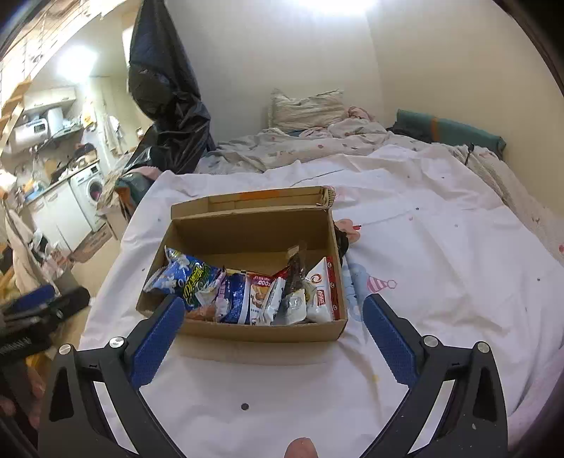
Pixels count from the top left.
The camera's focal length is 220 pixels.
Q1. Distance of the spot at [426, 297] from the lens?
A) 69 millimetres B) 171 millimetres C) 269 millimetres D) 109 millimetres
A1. C)

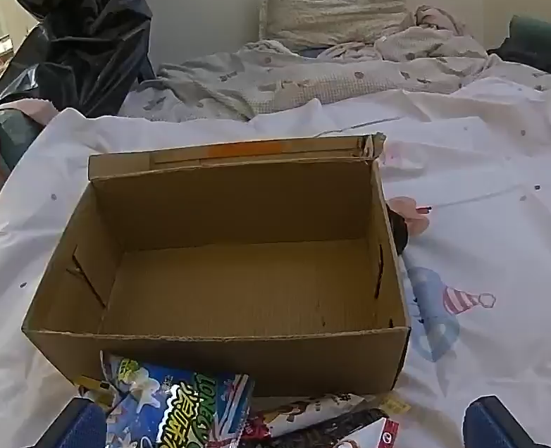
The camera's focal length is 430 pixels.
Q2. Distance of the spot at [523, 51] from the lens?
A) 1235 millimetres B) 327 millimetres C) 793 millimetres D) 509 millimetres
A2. A)

